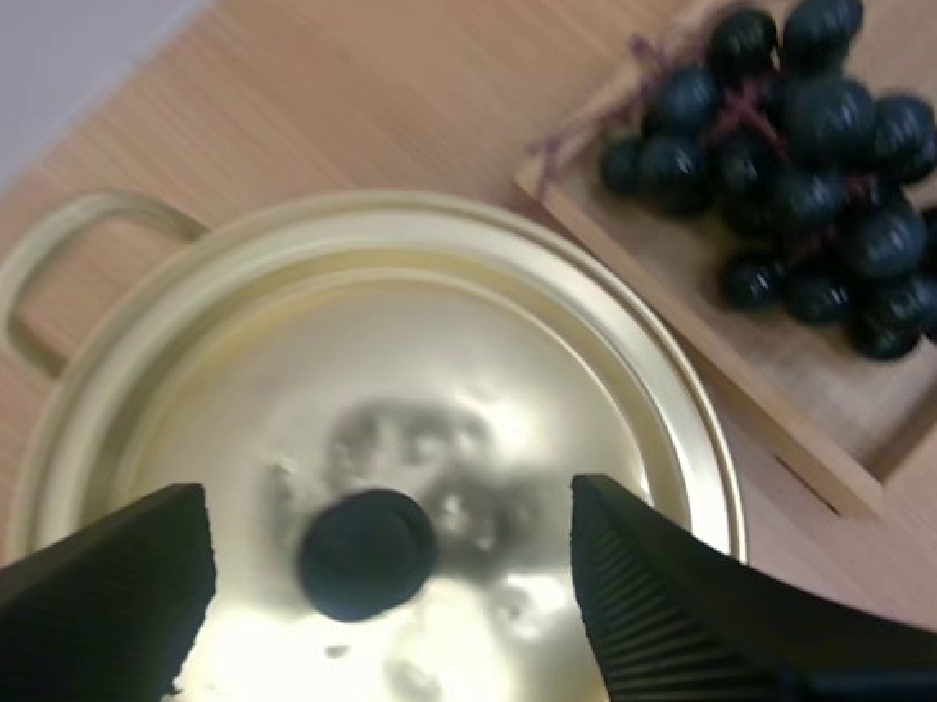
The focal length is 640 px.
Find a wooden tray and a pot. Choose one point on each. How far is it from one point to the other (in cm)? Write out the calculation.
Wooden tray: pixel (854, 423), depth ≈ 21.3 cm
Pot: pixel (416, 344), depth ≈ 15.7 cm
Gap in the image plane ≈ 14.5 cm
Depth gap = 21.3 - 15.7 = 5.6 cm
Distance = √(gap in the image plane² + depth gap²) = √(14.5² + 5.6²) = 15.5 cm
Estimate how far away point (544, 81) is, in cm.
24.5
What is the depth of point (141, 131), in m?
0.247
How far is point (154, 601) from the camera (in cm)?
9.8
